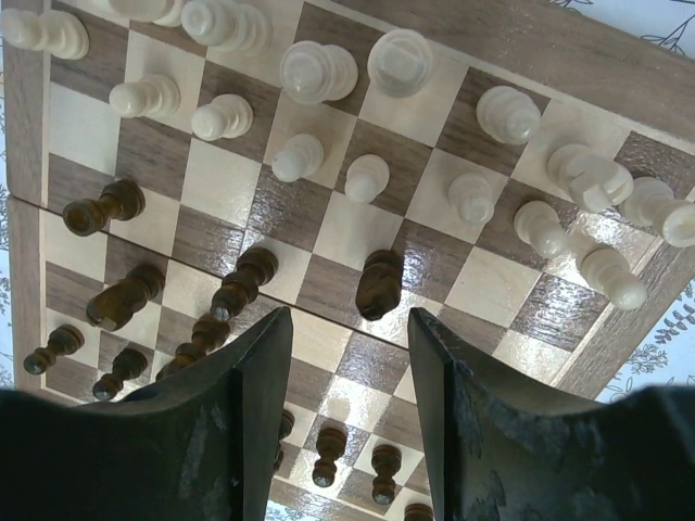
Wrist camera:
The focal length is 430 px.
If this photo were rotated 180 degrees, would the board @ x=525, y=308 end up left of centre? yes
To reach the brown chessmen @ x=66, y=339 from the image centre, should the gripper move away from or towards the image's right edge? away from
